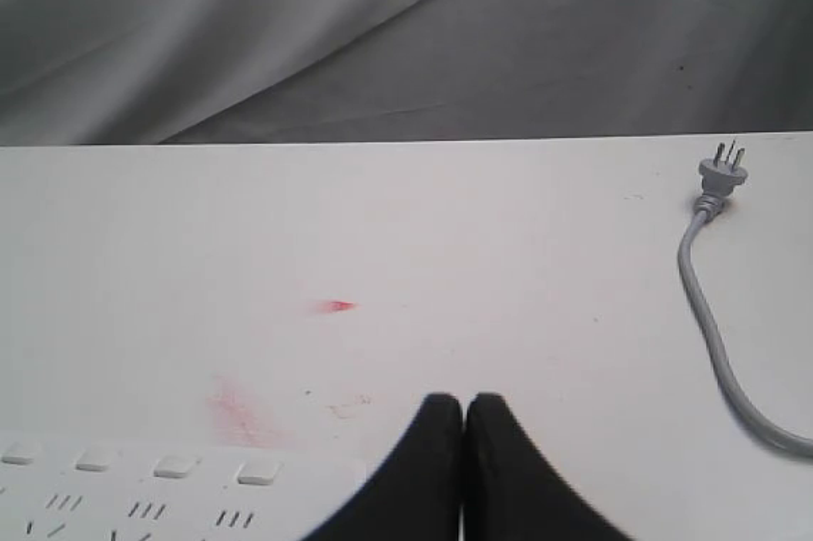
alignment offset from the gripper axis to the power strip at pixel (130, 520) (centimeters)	left 14, down 13
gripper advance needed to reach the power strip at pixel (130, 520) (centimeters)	15
